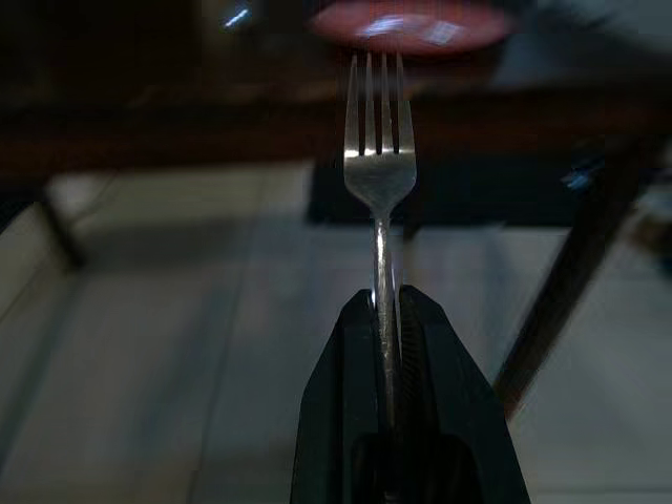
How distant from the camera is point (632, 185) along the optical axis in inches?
17.25

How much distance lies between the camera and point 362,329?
86 mm

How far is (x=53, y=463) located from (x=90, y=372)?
0.166 m

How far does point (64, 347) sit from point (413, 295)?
102.2cm

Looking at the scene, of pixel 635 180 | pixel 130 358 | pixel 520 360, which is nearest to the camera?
pixel 635 180

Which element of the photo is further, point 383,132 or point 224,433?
point 224,433

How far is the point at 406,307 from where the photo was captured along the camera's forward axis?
0.295ft

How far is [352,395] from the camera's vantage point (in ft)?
0.240

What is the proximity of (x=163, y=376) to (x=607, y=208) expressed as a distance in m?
0.813

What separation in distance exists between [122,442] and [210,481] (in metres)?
0.187

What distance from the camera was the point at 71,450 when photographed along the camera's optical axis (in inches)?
30.72

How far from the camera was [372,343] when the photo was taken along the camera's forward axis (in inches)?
3.21

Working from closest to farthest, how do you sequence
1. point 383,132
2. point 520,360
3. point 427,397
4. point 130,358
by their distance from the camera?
point 427,397
point 383,132
point 520,360
point 130,358

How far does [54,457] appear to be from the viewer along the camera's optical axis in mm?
776

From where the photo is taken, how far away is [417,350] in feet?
0.260

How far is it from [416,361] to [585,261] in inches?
20.36

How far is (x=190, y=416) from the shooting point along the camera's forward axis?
0.807m

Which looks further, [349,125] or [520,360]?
[520,360]

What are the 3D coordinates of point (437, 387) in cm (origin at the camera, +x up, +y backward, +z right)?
(-2.3, -7.0, 1.7)

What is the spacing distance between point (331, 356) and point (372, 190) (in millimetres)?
53

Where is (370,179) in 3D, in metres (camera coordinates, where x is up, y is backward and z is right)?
(0.019, -0.120, 0.010)

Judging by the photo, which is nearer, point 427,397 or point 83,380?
point 427,397

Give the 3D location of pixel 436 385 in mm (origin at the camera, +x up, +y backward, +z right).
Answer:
(-23, -71, 17)
